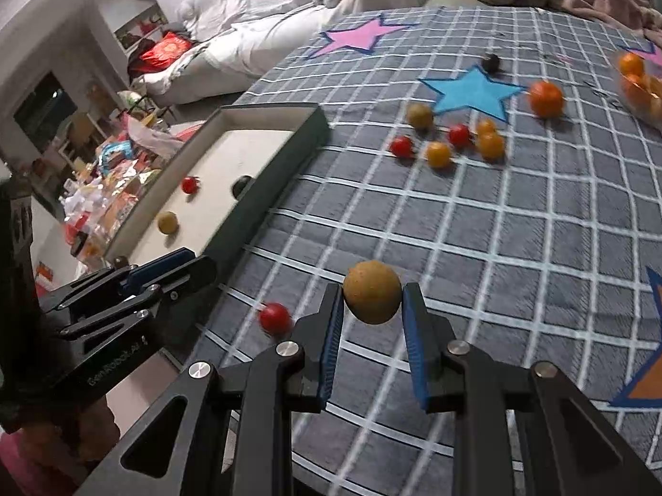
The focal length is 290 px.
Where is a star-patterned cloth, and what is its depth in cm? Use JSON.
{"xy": [472, 90], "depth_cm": 29.5}
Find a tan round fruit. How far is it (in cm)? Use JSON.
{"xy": [371, 284], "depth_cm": 11.3}
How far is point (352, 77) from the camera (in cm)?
38.3
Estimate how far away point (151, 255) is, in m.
0.279
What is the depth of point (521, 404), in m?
0.062
